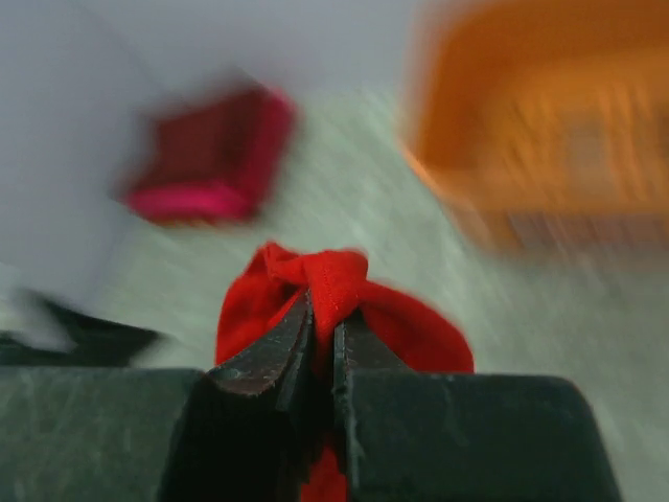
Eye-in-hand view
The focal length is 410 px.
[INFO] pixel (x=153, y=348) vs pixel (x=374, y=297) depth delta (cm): 27.5
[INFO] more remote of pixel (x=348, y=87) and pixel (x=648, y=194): pixel (x=348, y=87)
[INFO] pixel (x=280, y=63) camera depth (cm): 68.0
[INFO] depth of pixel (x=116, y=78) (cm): 75.8
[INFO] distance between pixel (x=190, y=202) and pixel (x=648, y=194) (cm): 56.6
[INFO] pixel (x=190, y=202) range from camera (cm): 63.0
